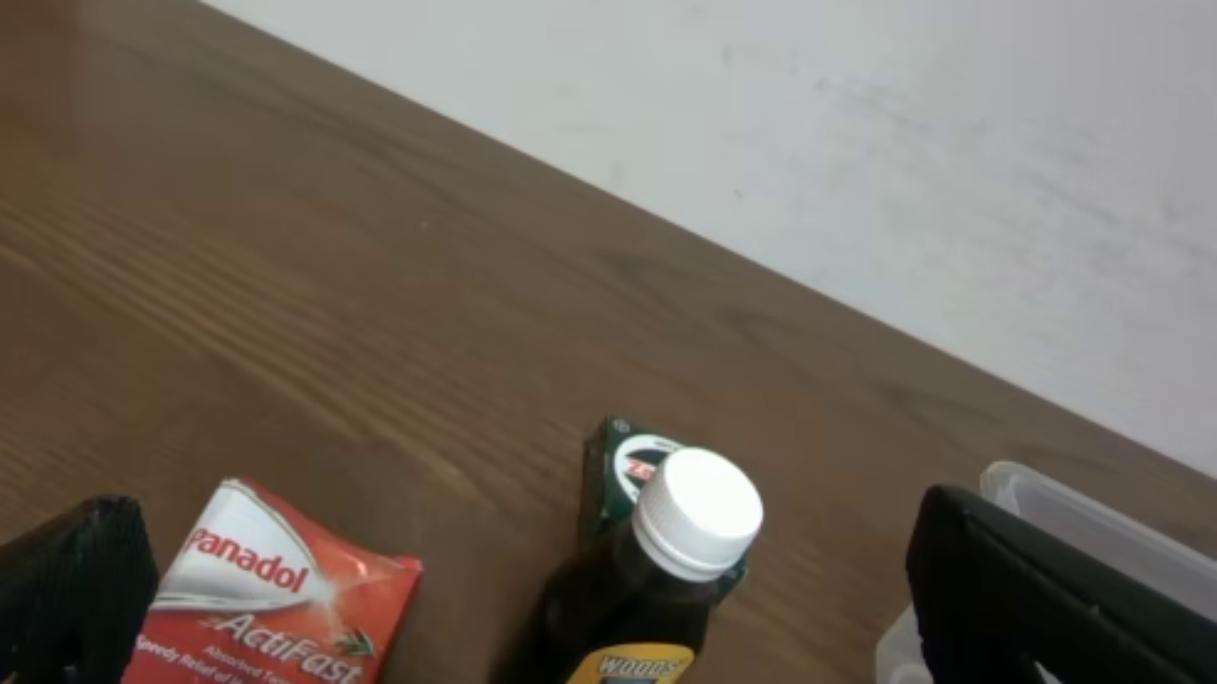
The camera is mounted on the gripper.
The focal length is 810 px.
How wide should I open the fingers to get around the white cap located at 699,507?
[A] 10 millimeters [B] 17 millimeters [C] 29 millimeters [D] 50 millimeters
C
